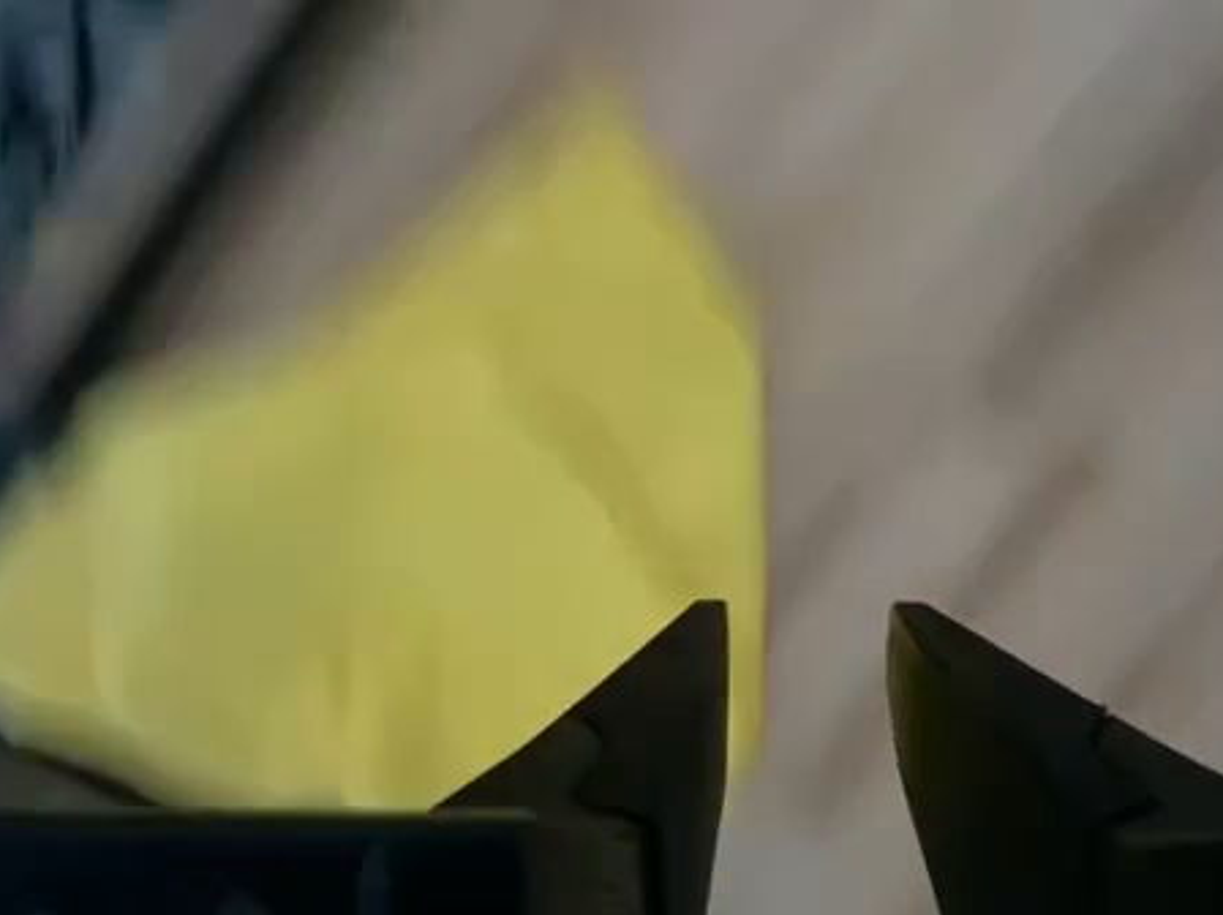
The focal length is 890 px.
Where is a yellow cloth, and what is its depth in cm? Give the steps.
Pixel: (347, 546)
Edges: (107, 772), (755, 366)
Size in the image = √((755 - 107)² + (772 - 366)²) = 765 px
Actual size ≈ 27.7 cm
Depth = focal length · actual size / size in the image = 890 · 27.7 / 765 = 32.2 cm
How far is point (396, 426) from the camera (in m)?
0.310
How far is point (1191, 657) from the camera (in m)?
0.379
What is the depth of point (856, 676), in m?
0.369
